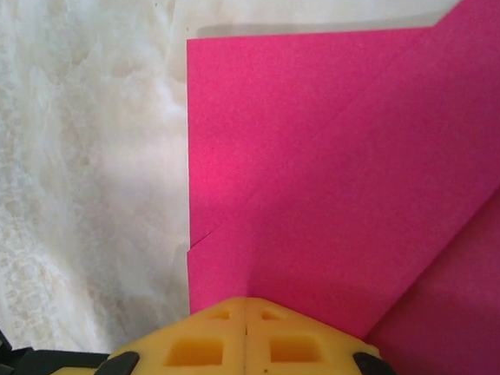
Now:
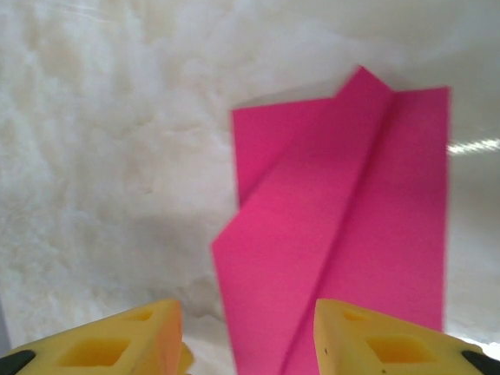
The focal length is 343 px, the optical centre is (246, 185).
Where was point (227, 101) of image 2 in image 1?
[182, 27]
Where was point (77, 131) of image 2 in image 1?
[18, 69]
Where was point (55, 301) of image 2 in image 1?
[14, 271]
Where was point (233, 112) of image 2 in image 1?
[190, 44]
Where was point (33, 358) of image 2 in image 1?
on the gripper
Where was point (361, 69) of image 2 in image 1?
out of view
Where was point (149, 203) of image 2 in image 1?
[87, 180]
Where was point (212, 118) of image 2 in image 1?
[160, 56]
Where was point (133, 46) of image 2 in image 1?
out of view
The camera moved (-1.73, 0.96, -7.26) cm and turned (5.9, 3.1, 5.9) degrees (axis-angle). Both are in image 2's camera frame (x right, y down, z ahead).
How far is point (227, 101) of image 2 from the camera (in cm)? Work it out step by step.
Match in image 1: (182, 27)
Lens distortion: small
Corrected for the turn = (182, 27) rotated by (-5.9, -3.1, -5.9) degrees = (152, 74)
Shift in x = 152 - 227 = -75 px
Pixels from centre = 152 - 246 = -94 px
Depth = (focal length * move right - pixels from centre * move ahead) / shift = (343 * (-1.73) - (-94) * (-7.26)) / (-75) = (-593.39 - 682.44) / (-75) = -1275.83 / (-75) = 17.0 cm
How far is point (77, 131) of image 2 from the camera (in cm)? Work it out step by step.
Match in image 1: (18, 69)
Lens distortion: small
Corrected for the turn = (18, 69) rotated by (-5.9, -3.1, -5.9) degrees = (-13, 128)
Shift in x = -13 - 77 = -90 px
Pixels from centre = -13 - 246 = -259 px
Depth = (focal length * move right - pixels from centre * move ahead) / shift = (343 * (-1.73) - (-259) * (-7.26)) / (-90) = (-593.39 - 1880.34) / (-90) = -2473.73 / (-90) = 27.5 cm
